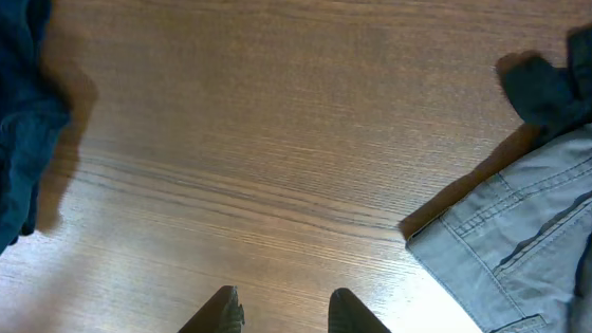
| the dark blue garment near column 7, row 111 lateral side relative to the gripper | Left. |
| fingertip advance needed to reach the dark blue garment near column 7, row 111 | 22 centimetres. |
